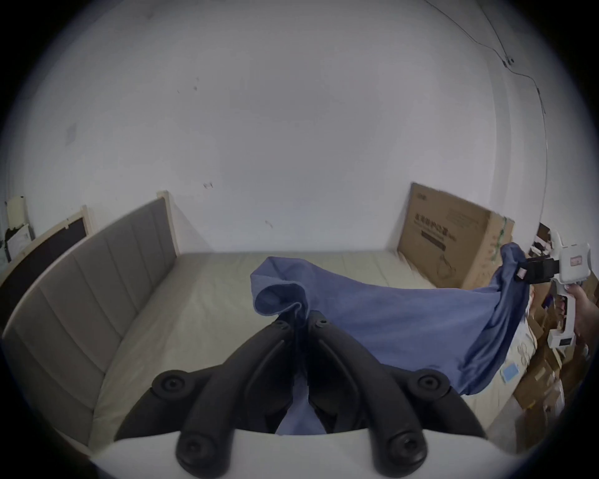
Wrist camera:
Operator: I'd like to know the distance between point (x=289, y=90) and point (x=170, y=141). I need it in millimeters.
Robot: 683 millimeters
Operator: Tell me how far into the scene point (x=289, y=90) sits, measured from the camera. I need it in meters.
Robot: 0.694 meters
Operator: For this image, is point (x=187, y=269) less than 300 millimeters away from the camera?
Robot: No
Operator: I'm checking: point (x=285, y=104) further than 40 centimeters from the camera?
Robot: Yes
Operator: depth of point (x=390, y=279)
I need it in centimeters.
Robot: 85.0 centimeters
